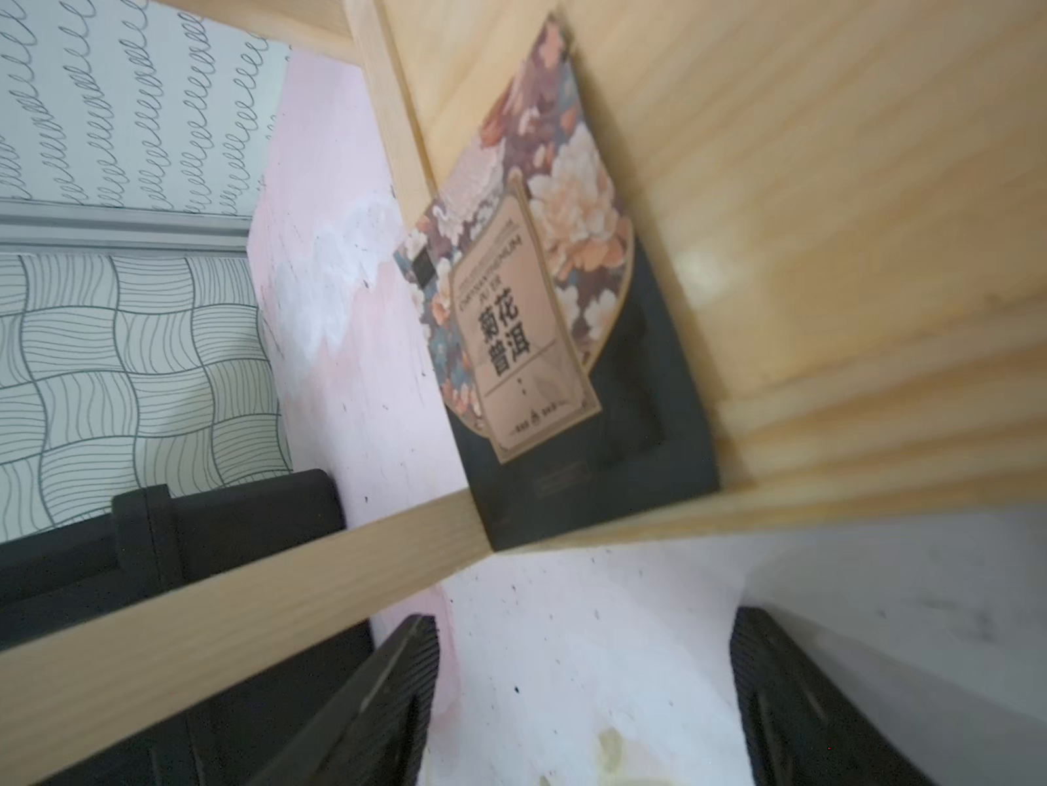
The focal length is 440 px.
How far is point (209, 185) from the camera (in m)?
0.418
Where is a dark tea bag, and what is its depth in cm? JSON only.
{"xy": [580, 424], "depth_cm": 9.0}
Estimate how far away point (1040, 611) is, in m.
0.063
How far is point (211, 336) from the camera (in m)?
0.460
